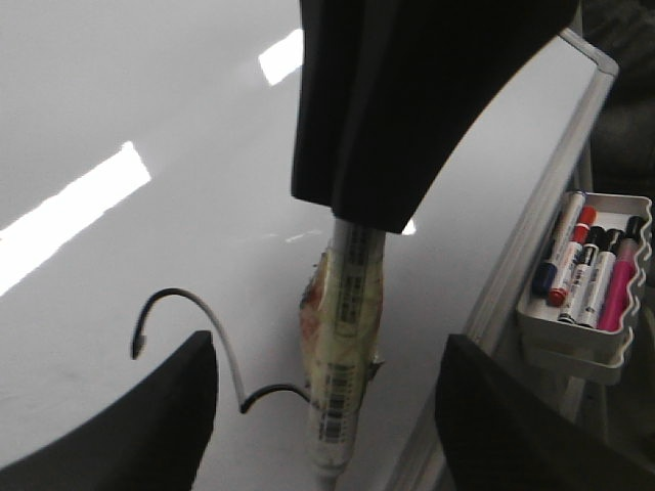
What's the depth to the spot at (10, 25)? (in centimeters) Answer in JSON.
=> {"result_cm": 25.6}
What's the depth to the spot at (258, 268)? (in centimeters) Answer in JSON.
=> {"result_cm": 23.2}
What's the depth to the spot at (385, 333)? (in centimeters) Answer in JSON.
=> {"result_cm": 24.0}
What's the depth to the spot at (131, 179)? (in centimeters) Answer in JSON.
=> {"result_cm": 23.3}
